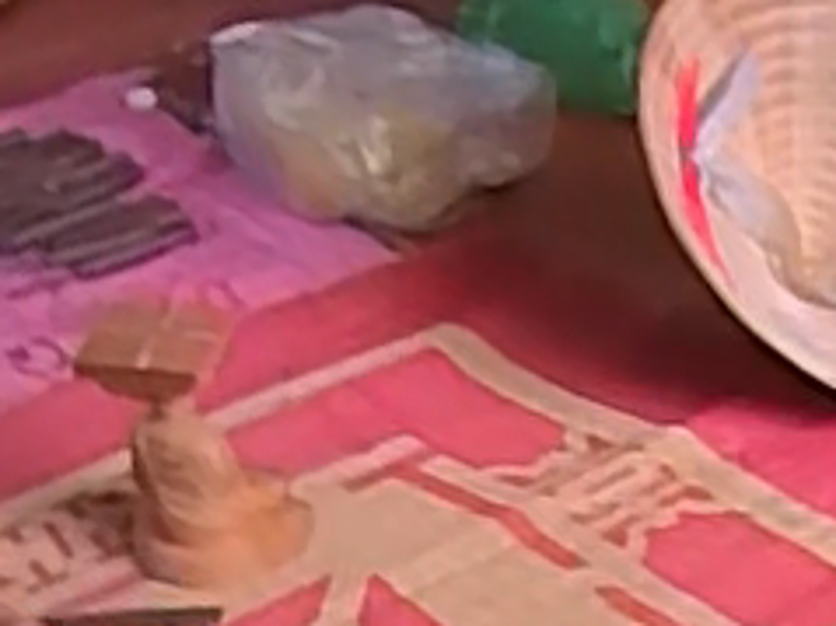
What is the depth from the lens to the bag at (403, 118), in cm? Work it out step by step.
Edge pixels: (211, 90), (551, 141)
Real size across the view ≈ 28.5 cm
Apparent size = √((551 − 211)² + (141 − 90)²) = 344 px
Focal length ≈ 2030 px
Distance = focal length × real size / apparent size = 2030 × 28.5 / 344 = 168.2 cm
